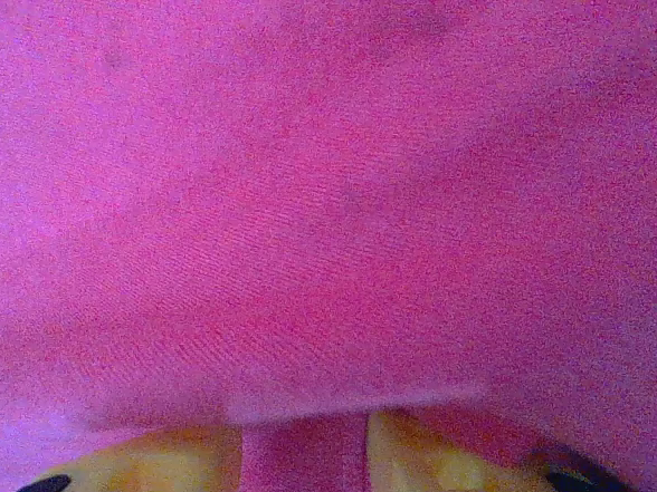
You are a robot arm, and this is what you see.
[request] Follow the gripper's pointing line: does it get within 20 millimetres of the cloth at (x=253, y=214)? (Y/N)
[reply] N.
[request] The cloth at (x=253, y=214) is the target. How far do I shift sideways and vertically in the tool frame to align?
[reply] It's 1.0 centimetres left and 4.4 centimetres up.
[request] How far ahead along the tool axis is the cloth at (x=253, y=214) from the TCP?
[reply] About 1.3 centimetres, forward only.
